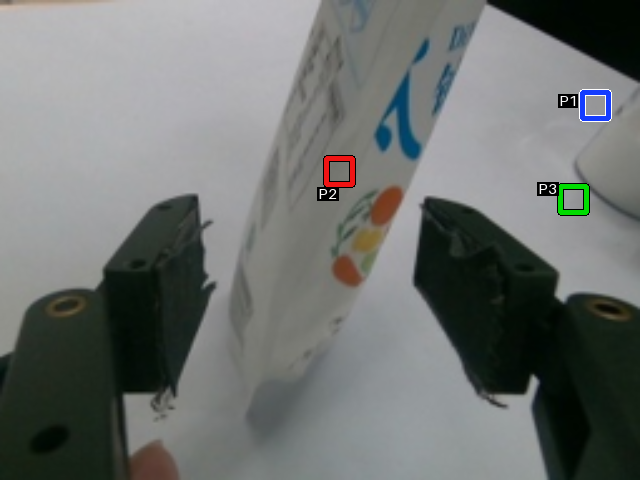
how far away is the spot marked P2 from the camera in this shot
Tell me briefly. Somewhere near 10.9 centimeters.
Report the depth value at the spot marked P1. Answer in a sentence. It's 43.4 centimeters away.
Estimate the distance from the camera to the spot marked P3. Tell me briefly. Close to 31.0 centimeters.
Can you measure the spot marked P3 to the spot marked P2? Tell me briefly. 26.1 centimeters or so.
